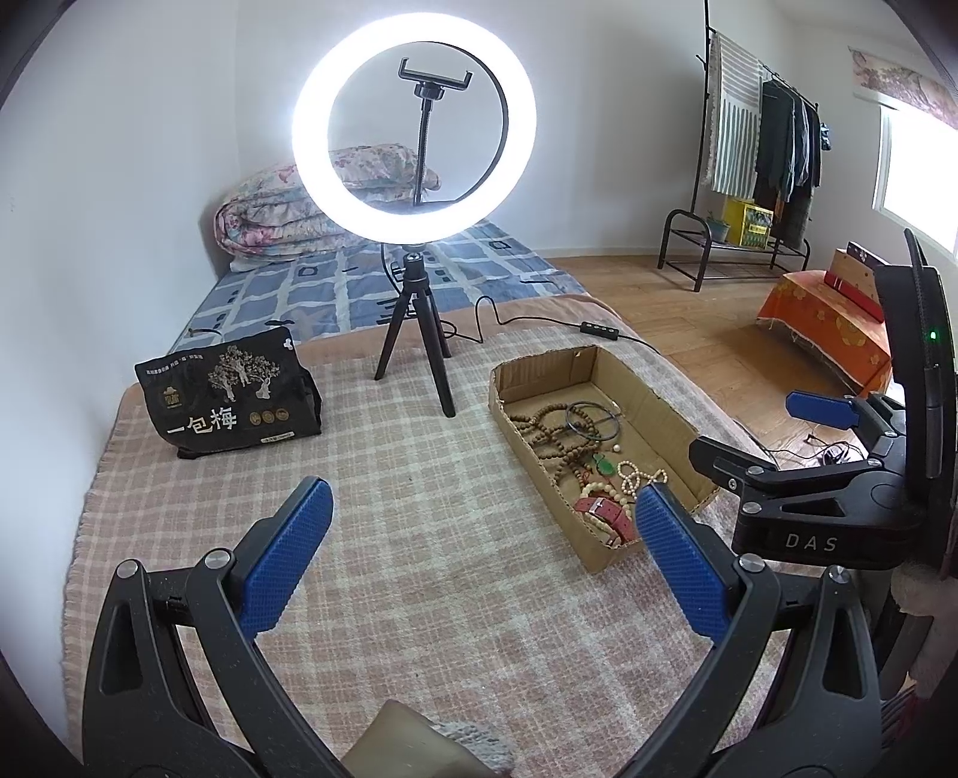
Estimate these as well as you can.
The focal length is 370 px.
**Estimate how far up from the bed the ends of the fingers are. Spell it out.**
twenty-one centimetres

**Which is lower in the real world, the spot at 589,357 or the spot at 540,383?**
the spot at 540,383

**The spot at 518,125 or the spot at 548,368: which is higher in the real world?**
the spot at 518,125

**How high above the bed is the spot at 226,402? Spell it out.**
seven centimetres

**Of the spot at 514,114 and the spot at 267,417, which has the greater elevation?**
the spot at 514,114

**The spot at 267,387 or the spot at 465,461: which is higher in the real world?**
the spot at 267,387

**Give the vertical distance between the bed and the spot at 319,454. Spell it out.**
zero centimetres

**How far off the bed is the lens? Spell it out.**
thirty-two centimetres

